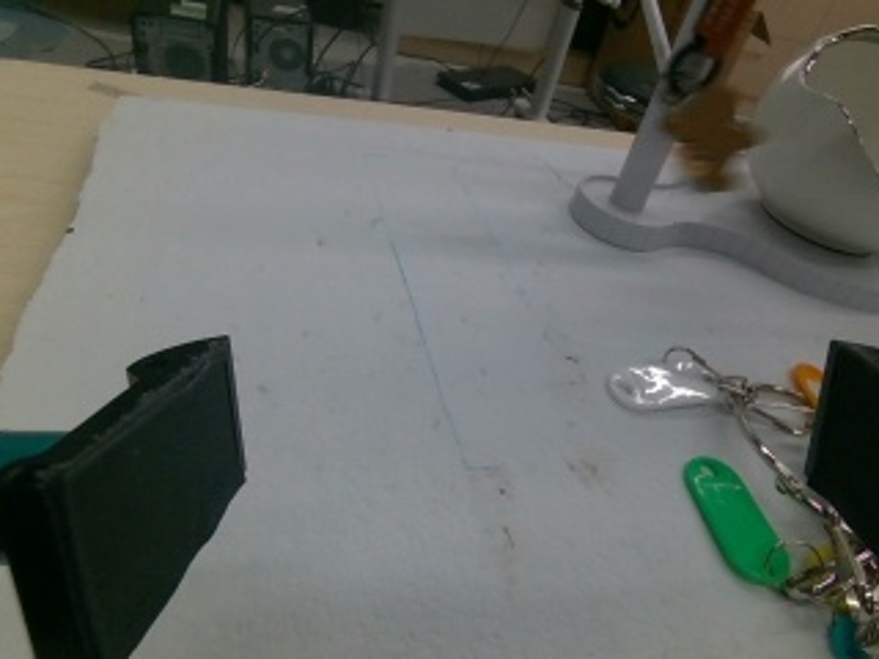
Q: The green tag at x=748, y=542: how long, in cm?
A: Roughly 5 centimetres
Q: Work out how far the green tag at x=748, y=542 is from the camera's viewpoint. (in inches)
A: Roughly 8 inches
